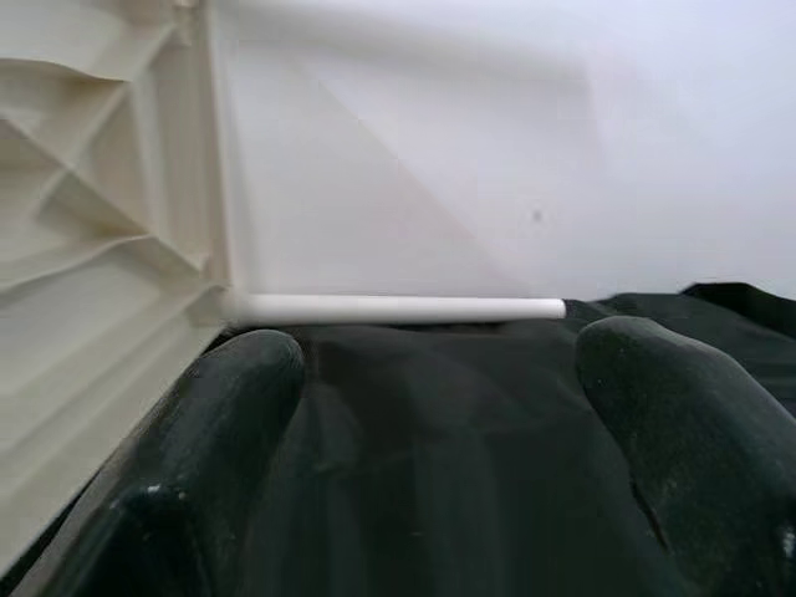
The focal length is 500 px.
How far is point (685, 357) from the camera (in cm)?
7.5
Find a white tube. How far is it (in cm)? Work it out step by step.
Position in the image: (264, 310)
Opposite edges: (225, 308), (563, 315)
Apparent span = sqrt((563 - 225)^2 + (315 - 308)^2) = 338 px
Physical span: about 36.2 cm
Depth = focal length * physical span / apparent span = 500 * 36.2 / 338 = 53.6 cm
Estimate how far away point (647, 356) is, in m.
0.080
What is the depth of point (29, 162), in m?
0.227
